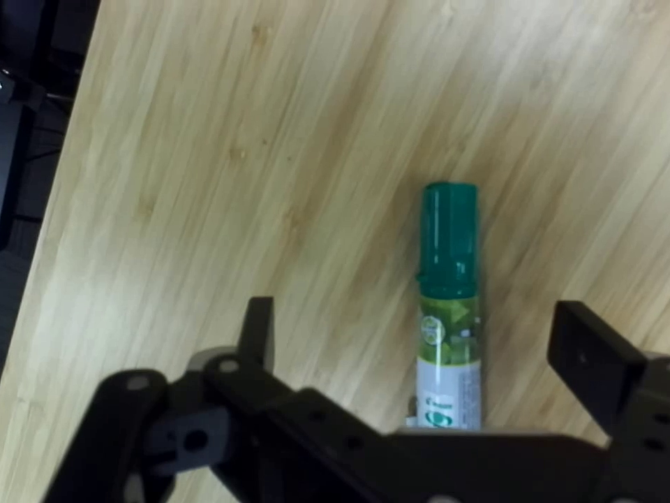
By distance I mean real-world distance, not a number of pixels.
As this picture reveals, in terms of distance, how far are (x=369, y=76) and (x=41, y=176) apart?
112.7cm

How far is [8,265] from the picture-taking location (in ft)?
4.067

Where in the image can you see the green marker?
(450,314)

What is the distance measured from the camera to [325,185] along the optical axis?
0.575ft

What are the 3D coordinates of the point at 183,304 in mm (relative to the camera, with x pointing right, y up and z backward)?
(-58, -20, -194)

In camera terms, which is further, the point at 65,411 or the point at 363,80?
the point at 65,411

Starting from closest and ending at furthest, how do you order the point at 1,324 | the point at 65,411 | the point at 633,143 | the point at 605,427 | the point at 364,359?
the point at 605,427 < the point at 633,143 < the point at 364,359 < the point at 65,411 < the point at 1,324

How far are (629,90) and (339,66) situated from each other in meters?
0.088

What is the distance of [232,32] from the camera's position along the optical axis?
0.561 ft

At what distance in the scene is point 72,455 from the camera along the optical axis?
0.086 m

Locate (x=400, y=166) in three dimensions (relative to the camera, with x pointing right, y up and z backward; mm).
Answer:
(22, 28, -170)

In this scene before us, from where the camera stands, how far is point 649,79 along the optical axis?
15.3 cm

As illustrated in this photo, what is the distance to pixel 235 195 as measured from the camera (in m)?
0.182

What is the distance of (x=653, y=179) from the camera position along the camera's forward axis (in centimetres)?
15.8

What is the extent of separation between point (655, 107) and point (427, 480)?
137 mm

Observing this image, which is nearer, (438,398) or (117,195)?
(438,398)

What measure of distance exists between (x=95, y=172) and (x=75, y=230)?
25 millimetres

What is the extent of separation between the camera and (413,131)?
0.167 meters
